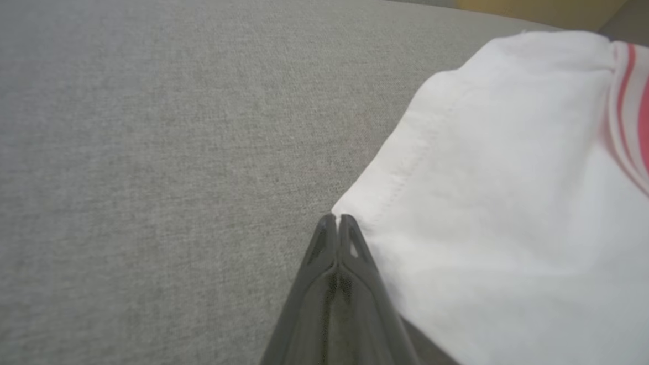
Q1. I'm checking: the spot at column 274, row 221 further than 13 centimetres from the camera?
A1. No.

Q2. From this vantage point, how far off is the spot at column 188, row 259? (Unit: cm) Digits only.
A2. 8.9

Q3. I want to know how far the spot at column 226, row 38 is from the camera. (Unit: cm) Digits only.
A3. 16.1

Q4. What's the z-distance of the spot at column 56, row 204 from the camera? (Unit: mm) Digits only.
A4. 91

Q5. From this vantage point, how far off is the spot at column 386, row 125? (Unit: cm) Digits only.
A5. 14.0

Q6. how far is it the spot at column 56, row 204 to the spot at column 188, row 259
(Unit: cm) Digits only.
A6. 5.0

